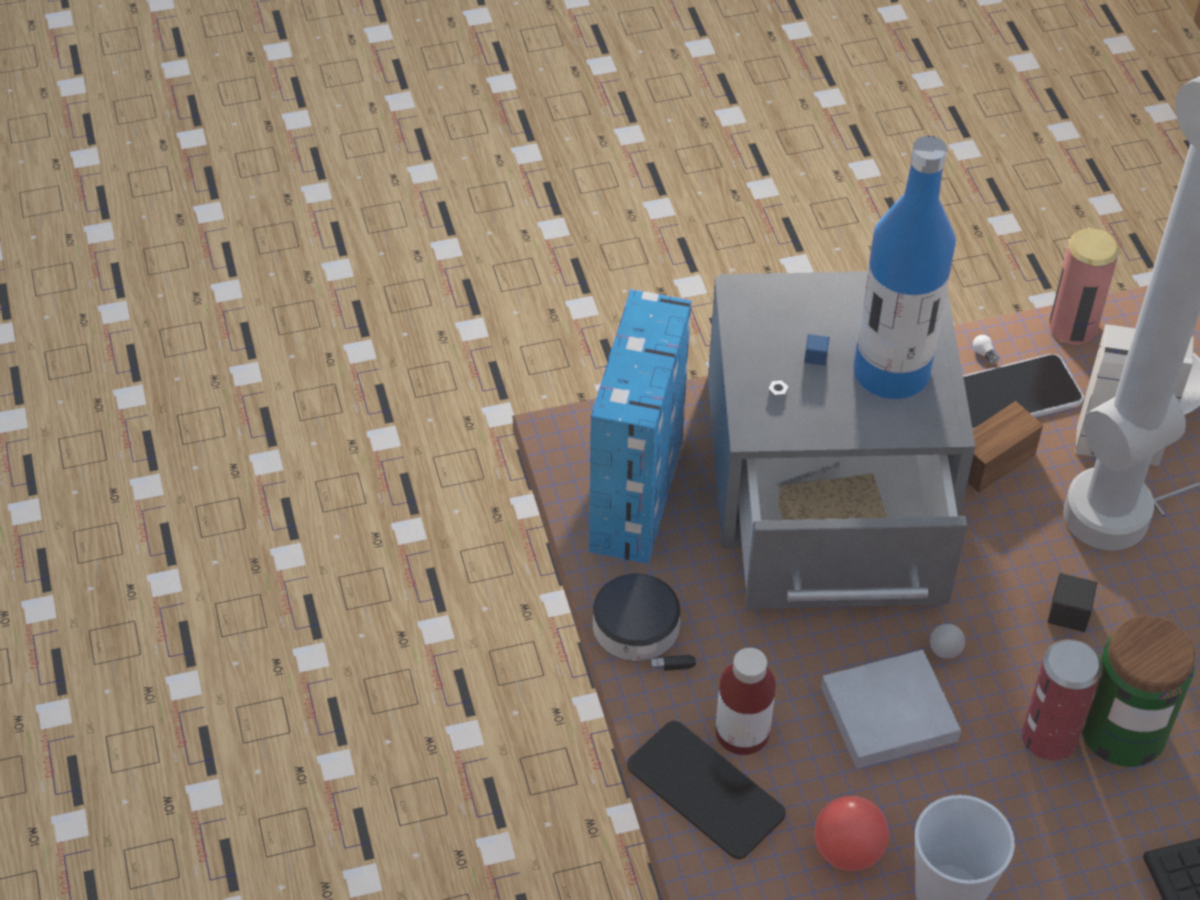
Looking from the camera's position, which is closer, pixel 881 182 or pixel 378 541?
pixel 378 541

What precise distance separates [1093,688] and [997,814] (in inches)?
6.08

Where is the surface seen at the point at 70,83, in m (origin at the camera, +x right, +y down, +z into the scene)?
(-0.850, -0.588, 3.609)

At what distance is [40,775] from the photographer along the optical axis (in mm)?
2824

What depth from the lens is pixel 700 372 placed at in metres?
3.246

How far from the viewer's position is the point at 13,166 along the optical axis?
3492mm

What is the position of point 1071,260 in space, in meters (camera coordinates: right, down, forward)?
(0.493, -0.198, 2.354)

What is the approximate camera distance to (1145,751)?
209.0cm

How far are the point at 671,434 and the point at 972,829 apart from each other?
497mm

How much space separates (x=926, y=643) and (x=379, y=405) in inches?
47.69

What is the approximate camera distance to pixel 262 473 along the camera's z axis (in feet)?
10.250

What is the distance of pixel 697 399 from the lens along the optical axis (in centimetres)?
239.0

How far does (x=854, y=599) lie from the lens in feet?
7.017

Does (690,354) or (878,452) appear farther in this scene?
(690,354)

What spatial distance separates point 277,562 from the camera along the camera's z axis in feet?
9.943

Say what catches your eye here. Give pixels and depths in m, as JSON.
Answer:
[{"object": "ball", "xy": [947, 641], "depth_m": 2.166}, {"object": "box", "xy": [890, 709], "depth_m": 2.128}]

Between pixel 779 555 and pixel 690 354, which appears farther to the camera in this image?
pixel 690 354

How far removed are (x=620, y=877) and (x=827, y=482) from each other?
71.5 centimetres
